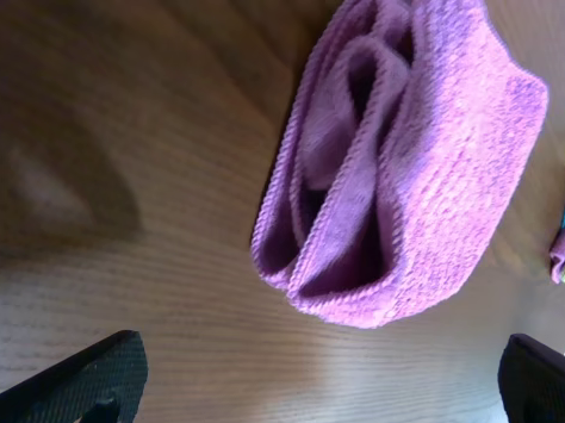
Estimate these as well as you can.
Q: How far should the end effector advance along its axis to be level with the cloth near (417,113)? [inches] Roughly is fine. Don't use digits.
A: Two inches.
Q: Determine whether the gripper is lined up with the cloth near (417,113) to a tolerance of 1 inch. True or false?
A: False.
